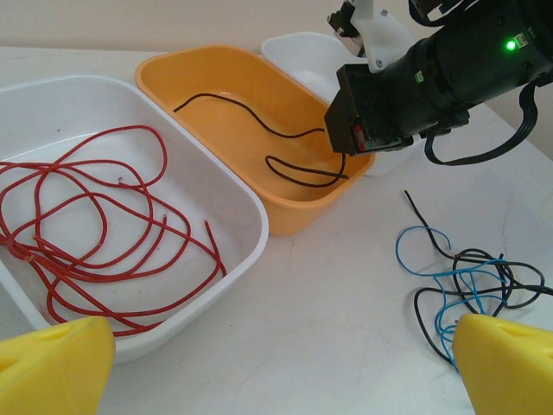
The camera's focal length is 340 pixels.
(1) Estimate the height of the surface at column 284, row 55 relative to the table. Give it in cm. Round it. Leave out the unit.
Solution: 4
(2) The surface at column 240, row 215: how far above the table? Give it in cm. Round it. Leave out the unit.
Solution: 4
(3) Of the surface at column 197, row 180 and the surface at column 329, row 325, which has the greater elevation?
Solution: surface at column 197, row 180
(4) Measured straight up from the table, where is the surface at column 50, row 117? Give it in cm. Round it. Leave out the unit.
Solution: 3
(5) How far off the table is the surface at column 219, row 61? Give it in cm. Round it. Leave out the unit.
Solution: 5
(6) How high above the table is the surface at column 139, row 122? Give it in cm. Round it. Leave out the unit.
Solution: 4
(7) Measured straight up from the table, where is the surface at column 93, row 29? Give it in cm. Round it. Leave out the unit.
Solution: 2
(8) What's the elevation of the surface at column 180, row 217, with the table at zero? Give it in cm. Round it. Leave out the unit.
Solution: 0
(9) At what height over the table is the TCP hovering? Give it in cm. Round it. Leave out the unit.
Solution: 17
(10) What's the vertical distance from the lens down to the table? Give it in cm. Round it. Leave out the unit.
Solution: 26
